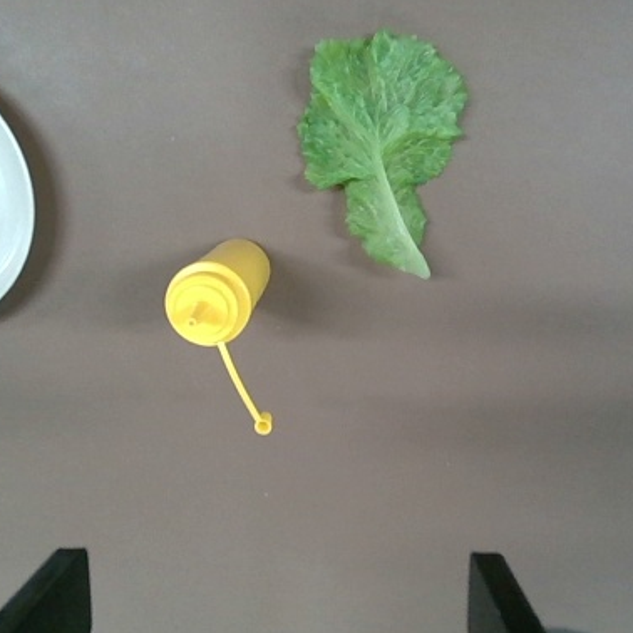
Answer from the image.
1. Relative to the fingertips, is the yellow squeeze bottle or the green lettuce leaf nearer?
the yellow squeeze bottle
